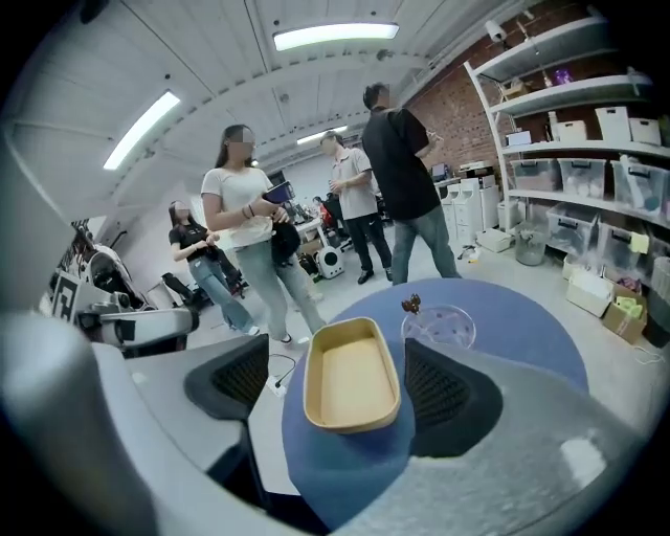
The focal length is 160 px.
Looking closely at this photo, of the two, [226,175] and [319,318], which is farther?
[319,318]

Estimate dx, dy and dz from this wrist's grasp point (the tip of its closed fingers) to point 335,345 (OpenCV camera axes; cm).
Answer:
(0.9, 10.4, 17.4)

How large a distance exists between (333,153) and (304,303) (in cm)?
135.1

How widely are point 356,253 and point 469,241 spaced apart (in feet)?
5.45

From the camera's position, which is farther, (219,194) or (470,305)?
(219,194)

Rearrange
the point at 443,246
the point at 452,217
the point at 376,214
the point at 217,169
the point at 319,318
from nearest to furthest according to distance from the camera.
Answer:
the point at 217,169
the point at 443,246
the point at 319,318
the point at 376,214
the point at 452,217

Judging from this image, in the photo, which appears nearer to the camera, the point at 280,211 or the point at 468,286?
the point at 468,286

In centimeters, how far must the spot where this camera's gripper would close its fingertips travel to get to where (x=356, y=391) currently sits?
16.5

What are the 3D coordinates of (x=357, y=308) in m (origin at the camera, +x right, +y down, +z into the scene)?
(0.060, 0.117, 0.399)

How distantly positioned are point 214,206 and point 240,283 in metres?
2.65

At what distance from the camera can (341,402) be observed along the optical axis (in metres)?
0.18

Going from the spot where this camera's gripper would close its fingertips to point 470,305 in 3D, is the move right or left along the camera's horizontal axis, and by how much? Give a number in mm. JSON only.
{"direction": "right", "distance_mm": 281}

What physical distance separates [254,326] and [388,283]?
5.141 ft

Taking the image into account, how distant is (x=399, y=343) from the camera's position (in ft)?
0.85

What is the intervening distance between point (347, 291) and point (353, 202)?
93.4 cm

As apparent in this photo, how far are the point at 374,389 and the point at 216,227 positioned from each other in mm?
889

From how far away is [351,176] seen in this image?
1.30 meters

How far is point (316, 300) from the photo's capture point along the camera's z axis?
1.76 meters

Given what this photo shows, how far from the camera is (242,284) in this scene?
9.722 feet

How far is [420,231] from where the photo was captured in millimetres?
935

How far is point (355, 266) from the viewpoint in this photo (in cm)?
223.9

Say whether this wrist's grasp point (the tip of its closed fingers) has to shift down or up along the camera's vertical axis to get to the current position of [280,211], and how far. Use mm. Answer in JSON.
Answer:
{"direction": "up", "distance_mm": 292}

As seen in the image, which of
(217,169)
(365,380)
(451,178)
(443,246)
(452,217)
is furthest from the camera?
(451,178)

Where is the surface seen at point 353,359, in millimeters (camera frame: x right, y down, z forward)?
(33, 166, 247)

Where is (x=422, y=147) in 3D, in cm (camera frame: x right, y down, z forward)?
(44.9, -59.1, 64.0)

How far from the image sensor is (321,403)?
0.18 meters

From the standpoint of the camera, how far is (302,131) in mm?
3039
